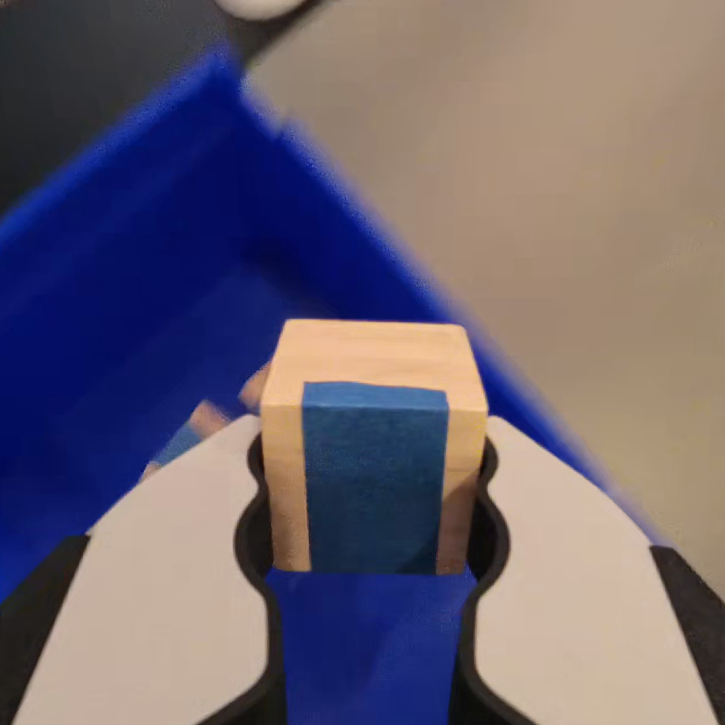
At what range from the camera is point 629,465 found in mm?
283

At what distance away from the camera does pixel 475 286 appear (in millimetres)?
311

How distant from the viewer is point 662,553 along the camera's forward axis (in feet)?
0.290

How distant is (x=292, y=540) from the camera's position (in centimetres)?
11.9

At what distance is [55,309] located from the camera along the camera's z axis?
0.852 feet

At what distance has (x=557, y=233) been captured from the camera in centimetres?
31.3

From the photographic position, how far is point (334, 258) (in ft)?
0.859

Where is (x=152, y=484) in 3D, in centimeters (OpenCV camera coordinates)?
(-3.4, 2.1, 10.2)

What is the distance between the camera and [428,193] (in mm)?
324

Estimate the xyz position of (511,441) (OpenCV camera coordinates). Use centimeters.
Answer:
(2.8, 1.6, 11.6)

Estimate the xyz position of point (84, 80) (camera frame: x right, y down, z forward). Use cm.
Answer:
(-14.1, -13.7, 35.6)

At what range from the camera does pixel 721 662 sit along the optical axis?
0.069 m
